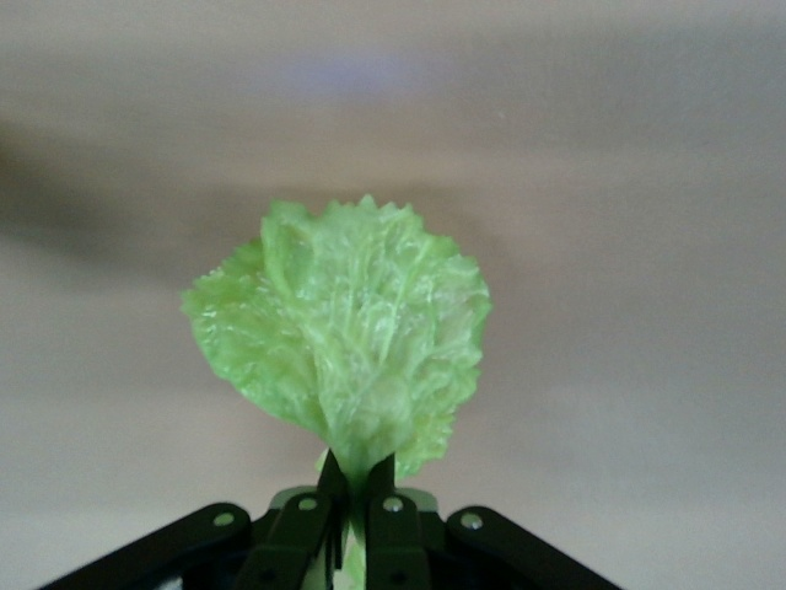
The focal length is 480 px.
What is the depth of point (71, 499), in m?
0.264
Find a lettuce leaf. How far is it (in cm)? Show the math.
Pixel: (342, 320)
Edges: (254, 241), (456, 407)
Size in pixels = sqrt((456 - 254)^2 + (407 - 241)^2) = 261 px
Real size: about 8.5 cm
Distance from the camera = focal length * real size / size in pixels = 480 * 8.5 / 261 = 15.6 cm
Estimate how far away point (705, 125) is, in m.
0.145
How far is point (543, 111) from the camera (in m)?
0.143
